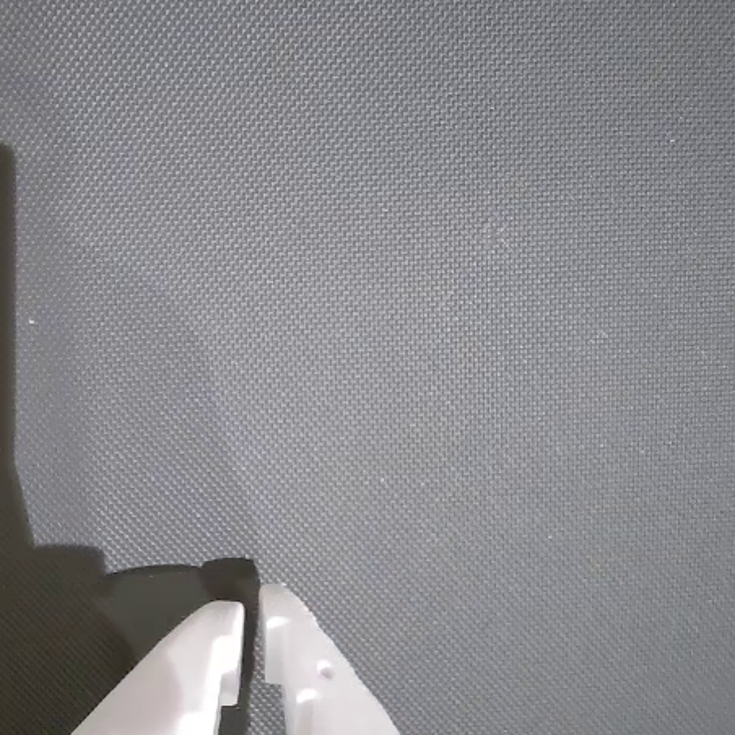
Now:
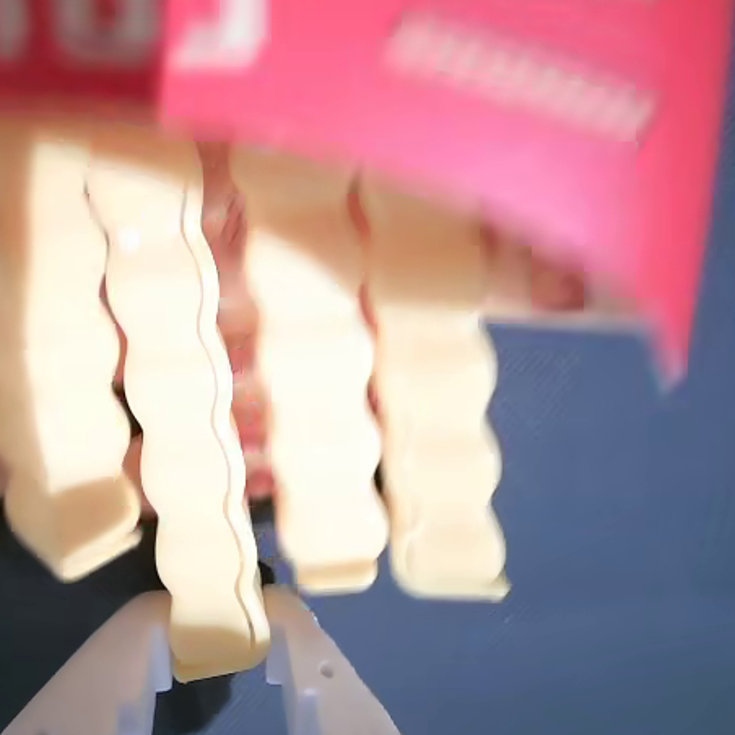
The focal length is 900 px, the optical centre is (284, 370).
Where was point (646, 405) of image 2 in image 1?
out of view
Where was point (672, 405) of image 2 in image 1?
out of view
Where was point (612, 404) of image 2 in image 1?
out of view
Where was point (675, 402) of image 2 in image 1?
out of view
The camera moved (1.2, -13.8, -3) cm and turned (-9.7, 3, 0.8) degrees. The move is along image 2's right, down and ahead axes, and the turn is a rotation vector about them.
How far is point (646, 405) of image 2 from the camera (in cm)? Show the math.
In image 1: out of view, so can't triangulate
Depth ≈ 12.8 cm
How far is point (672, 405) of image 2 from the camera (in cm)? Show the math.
In image 1: out of view, so can't triangulate
Depth ≈ 12.8 cm
